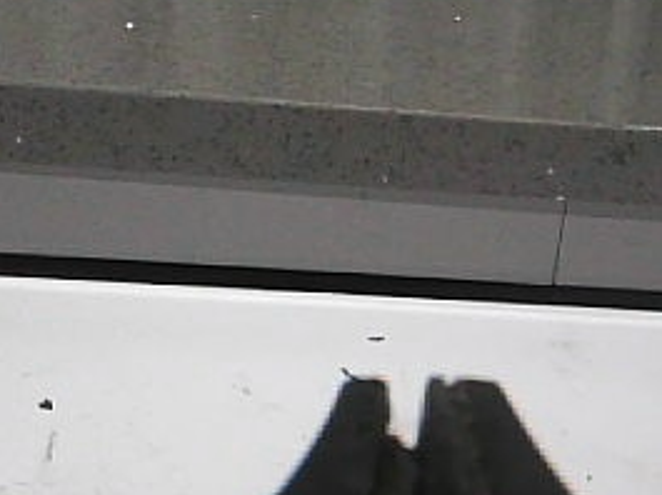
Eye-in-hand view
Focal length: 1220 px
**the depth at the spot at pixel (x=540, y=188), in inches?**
I'd estimate 22.8 in.

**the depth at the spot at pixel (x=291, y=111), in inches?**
I'd estimate 22.3 in.

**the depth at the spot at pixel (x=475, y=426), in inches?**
I'd estimate 4.2 in.

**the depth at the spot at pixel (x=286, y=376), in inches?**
I'd estimate 20.8 in.

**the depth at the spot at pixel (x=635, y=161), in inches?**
I'd estimate 22.4 in.

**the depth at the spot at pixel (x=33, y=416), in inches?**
I'd estimate 19.3 in.

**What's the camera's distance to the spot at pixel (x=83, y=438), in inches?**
Around 18.8 in.

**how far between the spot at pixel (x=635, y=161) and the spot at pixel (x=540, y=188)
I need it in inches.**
Approximately 1.8 in.

